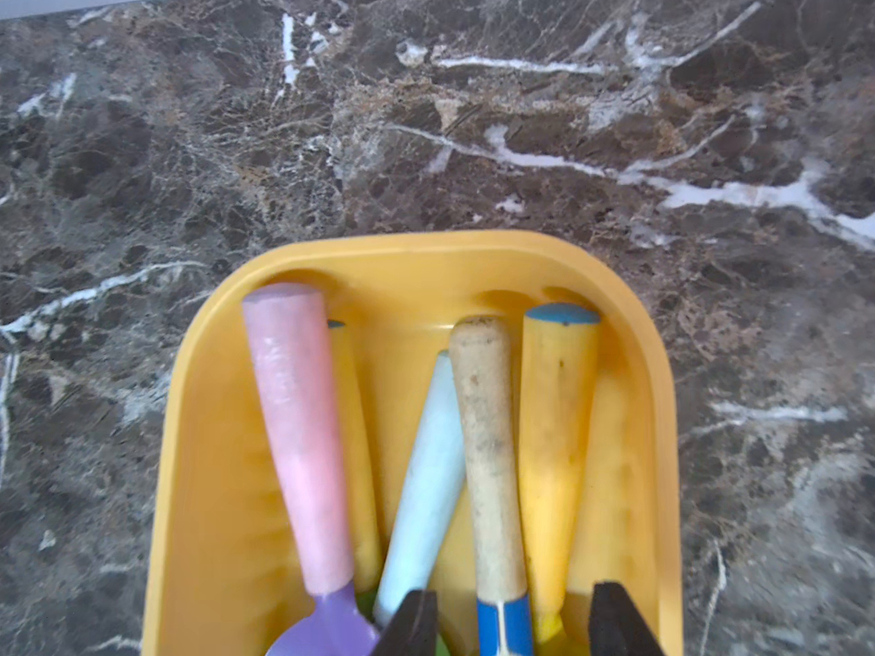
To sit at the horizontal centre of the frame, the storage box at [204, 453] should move right.
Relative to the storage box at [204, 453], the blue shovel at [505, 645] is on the right in the image.
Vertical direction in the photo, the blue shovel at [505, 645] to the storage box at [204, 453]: up.
